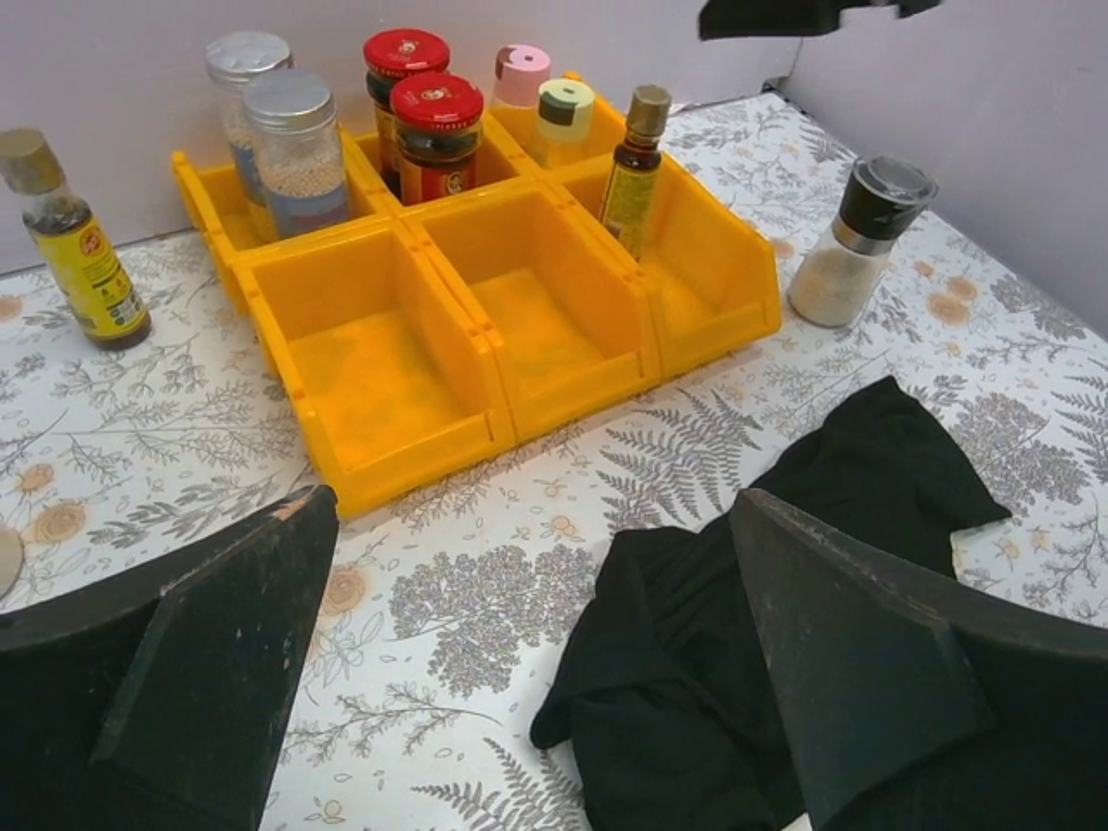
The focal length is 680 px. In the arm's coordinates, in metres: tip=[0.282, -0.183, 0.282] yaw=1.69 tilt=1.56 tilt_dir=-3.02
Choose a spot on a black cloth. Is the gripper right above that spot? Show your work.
Black cloth: at (660, 696)
Where the gripper would land: (475, 771)
Error right in the picture ≈ 0.088 m
Error up in the picture ≈ 0.027 m
Picture right, in the arm's axes = (cos(yaw), sin(yaw)) = (cos(1.69), sin(1.69)) = (-0.119, 0.993)
Picture up, in the arm's axes = (-sin(yaw), cos(yaw)) = (-0.993, -0.119)
Move = error right × picture right + error up × picture up = 0.088 × (-0.119, 0.993) + 0.027 × (-0.993, -0.119) = (-0.037, 0.084) m
New position = tip + move = (0.282, -0.183) + (-0.037, 0.084) = (0.245, -0.099) m
Distance to move = √((-0.037)² + 0.084²) = 0.092 m
Lined up (within 0.02 m)? 0.092 ≥ 0.02, so no
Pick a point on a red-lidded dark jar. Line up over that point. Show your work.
Red-lidded dark jar: at (437, 104)
Where the gripper would land: (475, 771)
Error right in the picture ≈ -0.062 m
Error up in the picture ≈ 0.387 m
Picture right, in the arm's axes = (cos(yaw), sin(yaw)) = (cos(1.69), sin(1.69)) = (-0.119, 0.993)
Picture up, in the arm's axes = (-sin(yaw), cos(yaw)) = (-0.993, -0.119)
Move = error right × picture right + error up × picture up = -0.062 × (-0.119, 0.993) + 0.387 × (-0.993, -0.119) = (-0.377, -0.108) m
New position = tip + move = (0.282, -0.183) + (-0.377, -0.108) = (-0.095, -0.291) m
Distance to move = √((-0.377)² + (-0.108)²) = 0.392 m
Lined up already (within 0.02 m)? 0.392 ≥ 0.02, so no
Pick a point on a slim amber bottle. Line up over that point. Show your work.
Slim amber bottle: at (636, 160)
Where the gripper would land: (475, 771)
Error right in the picture ≈ 0.086 m
Error up in the picture ≈ 0.392 m
Picture right, in the arm's axes = (cos(yaw), sin(yaw)) = (cos(1.69), sin(1.69)) = (-0.119, 0.993)
Picture up, in the arm's axes = (-sin(yaw), cos(yaw)) = (-0.993, -0.119)
Move = error right × picture right + error up × picture up = 0.086 × (-0.119, 0.993) + 0.392 × (-0.993, -0.119) = (-0.399, 0.039) m
New position = tip + move = (0.282, -0.183) + (-0.399, 0.039) = (-0.117, -0.144) m
Distance to move = √((-0.399)² + 0.039²) = 0.401 m
Lined up already (within 0.02 m)? 0.401 ≥ 0.02, so no
